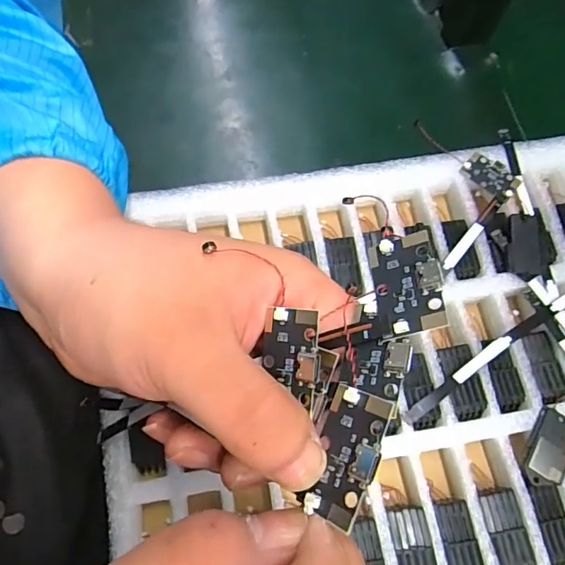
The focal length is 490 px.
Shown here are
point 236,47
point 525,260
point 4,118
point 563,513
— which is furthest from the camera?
point 236,47

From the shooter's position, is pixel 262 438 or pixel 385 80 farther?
pixel 385 80

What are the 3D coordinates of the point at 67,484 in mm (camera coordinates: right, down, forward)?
(-108, 102, 245)

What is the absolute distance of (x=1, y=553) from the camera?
0.204 meters

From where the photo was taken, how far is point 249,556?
0.125m

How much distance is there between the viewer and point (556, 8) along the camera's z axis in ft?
2.783

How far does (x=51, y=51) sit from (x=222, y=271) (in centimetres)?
18.3

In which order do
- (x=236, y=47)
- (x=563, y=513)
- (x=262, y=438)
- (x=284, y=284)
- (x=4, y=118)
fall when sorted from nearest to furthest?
(x=262, y=438) → (x=284, y=284) → (x=4, y=118) → (x=563, y=513) → (x=236, y=47)

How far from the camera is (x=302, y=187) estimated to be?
311 mm

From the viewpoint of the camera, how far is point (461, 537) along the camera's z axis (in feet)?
0.805

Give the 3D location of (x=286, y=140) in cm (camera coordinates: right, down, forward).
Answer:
(0.3, -12.7, 43.4)

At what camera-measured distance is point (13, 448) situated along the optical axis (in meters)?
0.210

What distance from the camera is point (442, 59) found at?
45.7 cm

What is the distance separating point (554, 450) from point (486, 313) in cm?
8.2

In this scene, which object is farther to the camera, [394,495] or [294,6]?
[294,6]

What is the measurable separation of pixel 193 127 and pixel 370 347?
1.119 ft

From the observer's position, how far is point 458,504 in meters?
0.254

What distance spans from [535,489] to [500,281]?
11.5 cm

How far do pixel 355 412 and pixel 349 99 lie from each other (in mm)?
373

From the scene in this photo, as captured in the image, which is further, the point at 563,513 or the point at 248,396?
the point at 563,513

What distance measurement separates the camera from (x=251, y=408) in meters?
0.131

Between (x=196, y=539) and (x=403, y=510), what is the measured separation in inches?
6.39

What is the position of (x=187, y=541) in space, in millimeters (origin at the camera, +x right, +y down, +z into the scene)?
(-24, 66, 125)
